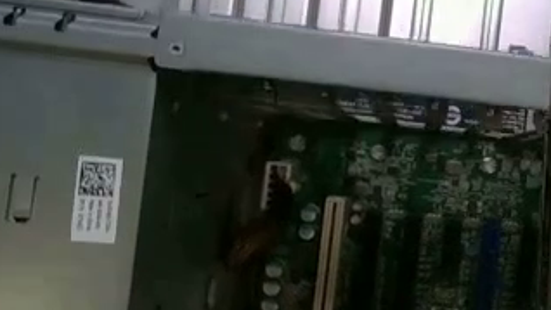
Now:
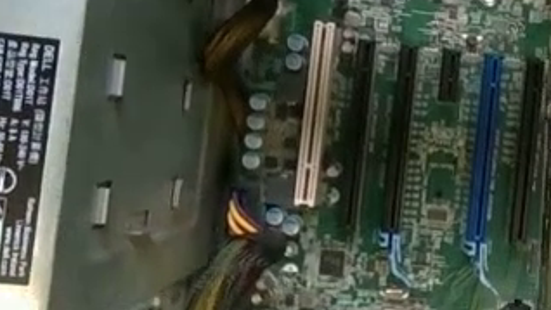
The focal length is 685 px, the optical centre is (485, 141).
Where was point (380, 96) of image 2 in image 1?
[386, 259]
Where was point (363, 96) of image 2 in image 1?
[371, 258]
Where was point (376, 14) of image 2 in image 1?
[384, 183]
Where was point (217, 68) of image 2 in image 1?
[238, 266]
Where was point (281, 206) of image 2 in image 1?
out of view
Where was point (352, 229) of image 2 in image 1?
out of view
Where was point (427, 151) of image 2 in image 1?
out of view
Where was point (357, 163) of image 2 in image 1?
out of view
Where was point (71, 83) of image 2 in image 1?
out of view
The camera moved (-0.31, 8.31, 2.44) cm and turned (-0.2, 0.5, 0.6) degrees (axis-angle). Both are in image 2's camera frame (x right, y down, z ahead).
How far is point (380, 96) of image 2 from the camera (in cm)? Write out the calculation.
In image 1: (386, 259)
Lens distortion: small
With the camera's turn undone = (386, 259) rotated by (0.2, -0.5, -0.6) degrees = (381, 258)
Parallax in y = 258 - 96 = 162 px
Pixels from centre = 258 - 141 = 117 px
Depth = (focal length * move down - pixels from centre * move ahead) / parallax = (685 * 8.31 - 117 * 2.44) / 162 = (5692.35 - 285.48) / 162 = 5406.87 / 162 = 33.4 cm
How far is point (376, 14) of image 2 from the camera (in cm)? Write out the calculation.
In image 1: (384, 183)
Lens distortion: small
With the camera's turn undone = (384, 183) rotated by (0.2, -0.5, -0.6) degrees = (378, 182)
Parallax in y = 182 - 14 = 168 px
Pixels from centre = 182 - 141 = 41 px
Depth = (focal length * move down - pixels from centre * move ahead) / parallax = (685 * 8.31 - 41 * 2.44) / 168 = (5692.35 - 100.04) / 168 = 5592.31 / 168 = 33.3 cm
